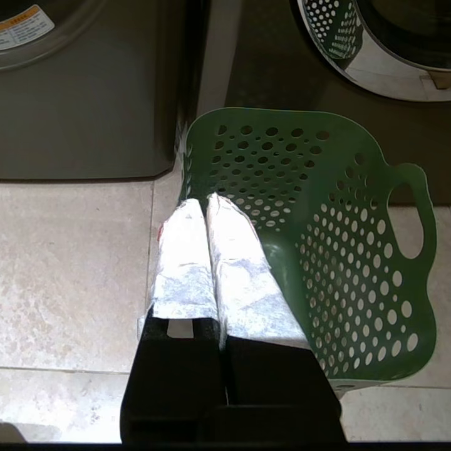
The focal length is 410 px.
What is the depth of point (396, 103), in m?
0.636
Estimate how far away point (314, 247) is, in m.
0.722
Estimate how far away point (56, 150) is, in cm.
78.2
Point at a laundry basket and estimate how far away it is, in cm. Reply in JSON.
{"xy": [293, 161], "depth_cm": 66.1}
